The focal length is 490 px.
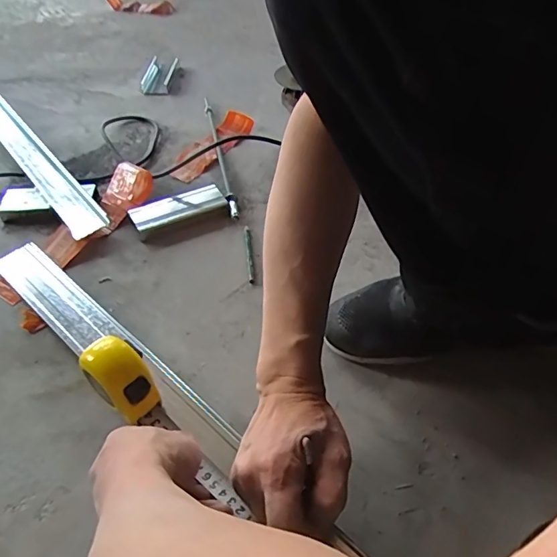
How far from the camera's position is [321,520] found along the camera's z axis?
0.330 m

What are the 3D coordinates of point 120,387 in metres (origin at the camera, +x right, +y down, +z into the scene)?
(-0.132, 0.091, 0.404)

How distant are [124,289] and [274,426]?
29.4 cm

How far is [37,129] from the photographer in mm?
793

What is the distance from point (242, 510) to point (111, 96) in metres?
0.769

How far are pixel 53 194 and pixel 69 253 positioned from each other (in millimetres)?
93

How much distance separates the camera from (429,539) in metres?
0.404

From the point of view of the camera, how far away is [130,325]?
0.548 metres

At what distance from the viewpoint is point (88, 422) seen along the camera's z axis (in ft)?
1.528

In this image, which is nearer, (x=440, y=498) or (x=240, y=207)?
(x=440, y=498)

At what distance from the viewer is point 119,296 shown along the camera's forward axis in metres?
0.572

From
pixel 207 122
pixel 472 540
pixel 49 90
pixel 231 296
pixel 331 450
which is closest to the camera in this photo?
pixel 331 450

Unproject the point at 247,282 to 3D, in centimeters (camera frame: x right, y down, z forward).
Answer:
(-3.7, 0.5, 58.6)

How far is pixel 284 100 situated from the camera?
775mm

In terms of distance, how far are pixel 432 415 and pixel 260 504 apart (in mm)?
212

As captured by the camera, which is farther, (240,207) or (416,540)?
(240,207)

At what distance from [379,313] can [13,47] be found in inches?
40.12

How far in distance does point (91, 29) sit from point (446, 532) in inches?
46.26

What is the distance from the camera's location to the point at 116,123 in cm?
80.6

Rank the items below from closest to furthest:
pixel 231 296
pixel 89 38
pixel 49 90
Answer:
pixel 231 296
pixel 49 90
pixel 89 38

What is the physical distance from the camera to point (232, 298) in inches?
22.51

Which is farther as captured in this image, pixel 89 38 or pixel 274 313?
pixel 89 38

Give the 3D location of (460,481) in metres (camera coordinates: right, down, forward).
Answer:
(0.163, 0.181, 0.434)
